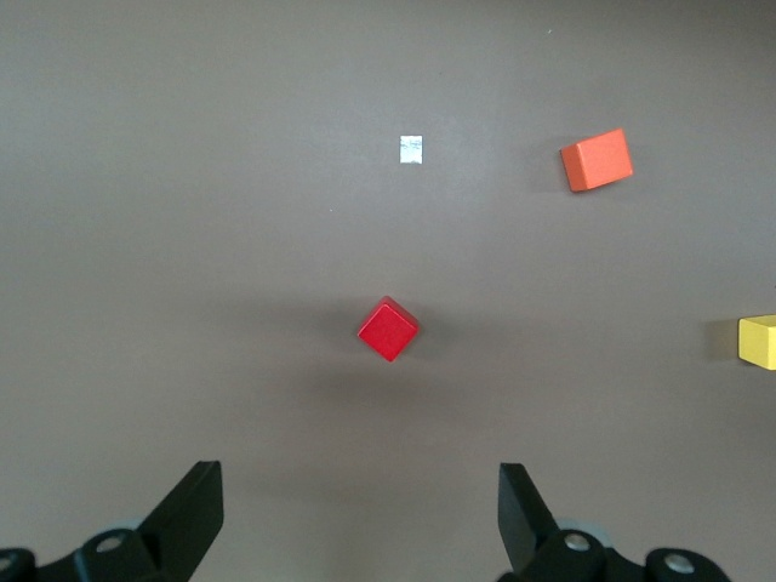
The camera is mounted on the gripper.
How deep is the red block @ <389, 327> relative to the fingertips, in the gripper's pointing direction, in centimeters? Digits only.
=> 34.7
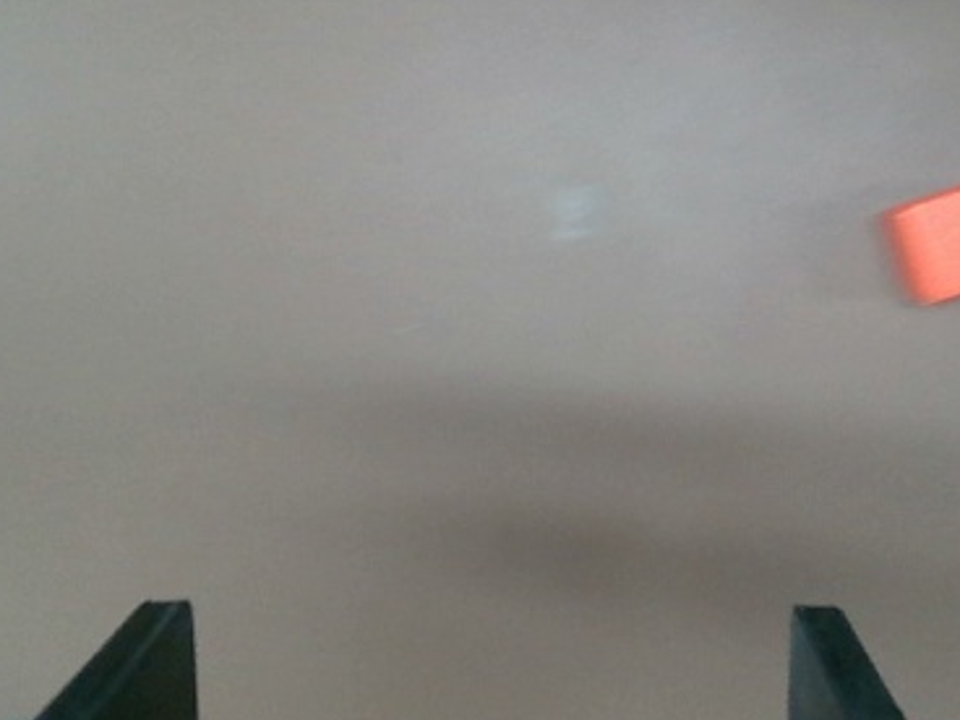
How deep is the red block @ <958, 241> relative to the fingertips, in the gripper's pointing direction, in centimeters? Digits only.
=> 33.7
